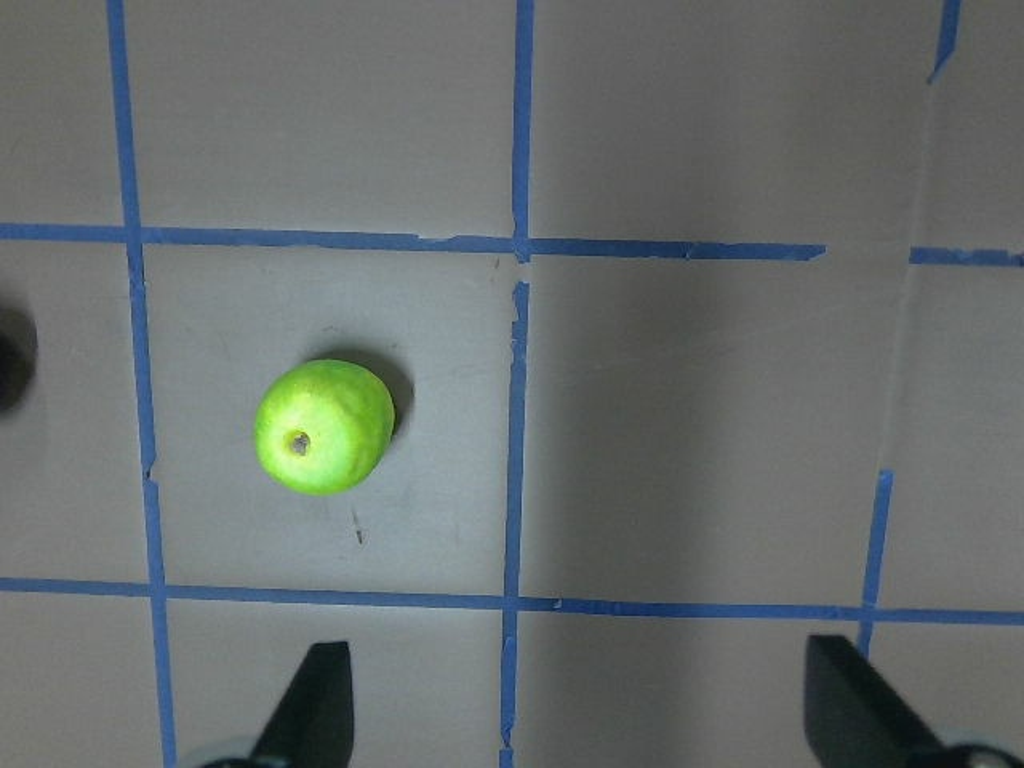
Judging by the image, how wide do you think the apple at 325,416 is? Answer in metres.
That'd be about 0.071 metres.

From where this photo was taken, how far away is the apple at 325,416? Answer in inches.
The depth is 15.9 inches.

